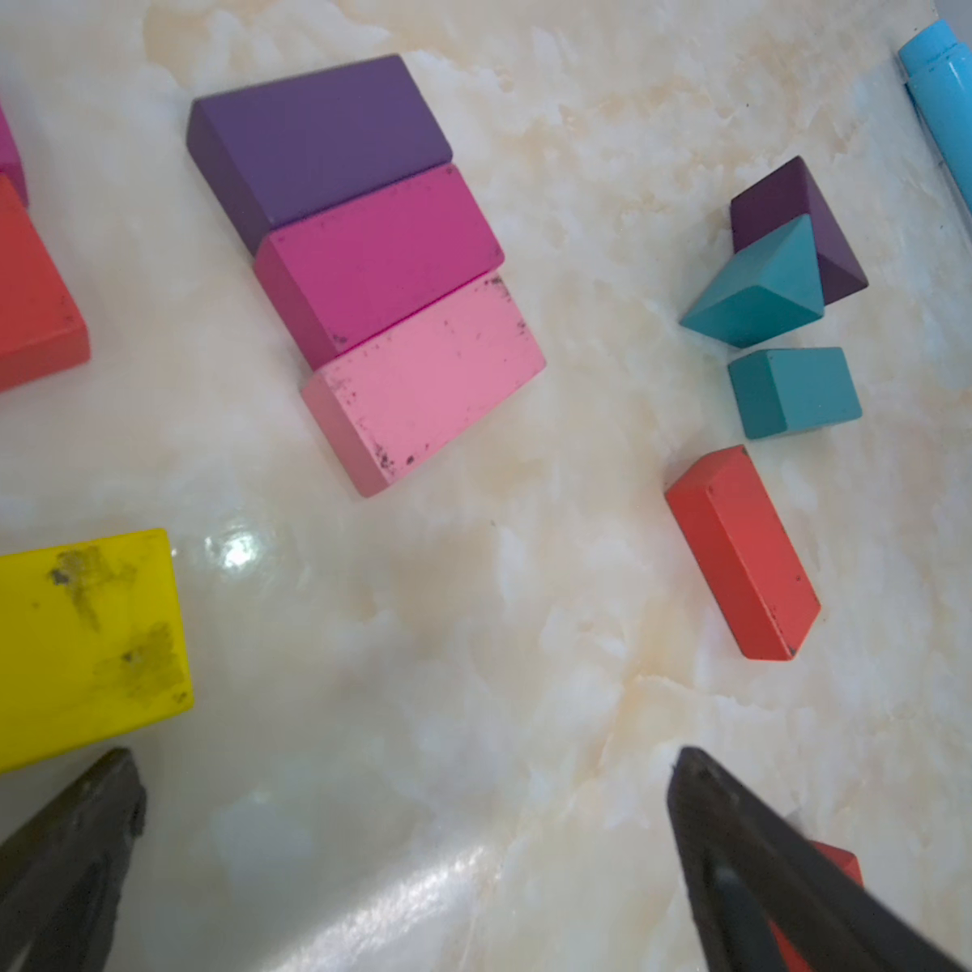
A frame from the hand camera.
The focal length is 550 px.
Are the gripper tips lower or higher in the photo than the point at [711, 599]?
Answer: lower
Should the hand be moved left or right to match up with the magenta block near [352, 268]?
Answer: left
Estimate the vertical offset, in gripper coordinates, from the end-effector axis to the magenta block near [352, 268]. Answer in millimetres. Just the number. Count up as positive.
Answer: 71
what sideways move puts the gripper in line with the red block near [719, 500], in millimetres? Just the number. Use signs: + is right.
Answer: 97
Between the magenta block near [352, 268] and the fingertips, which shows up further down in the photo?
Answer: the fingertips
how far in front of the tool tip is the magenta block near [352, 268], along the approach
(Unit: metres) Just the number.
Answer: 0.067
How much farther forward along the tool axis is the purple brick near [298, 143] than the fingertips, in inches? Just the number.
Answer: 3.1
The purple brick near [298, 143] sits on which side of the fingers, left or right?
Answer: left
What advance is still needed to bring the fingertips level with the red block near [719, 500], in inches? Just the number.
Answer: 3.4
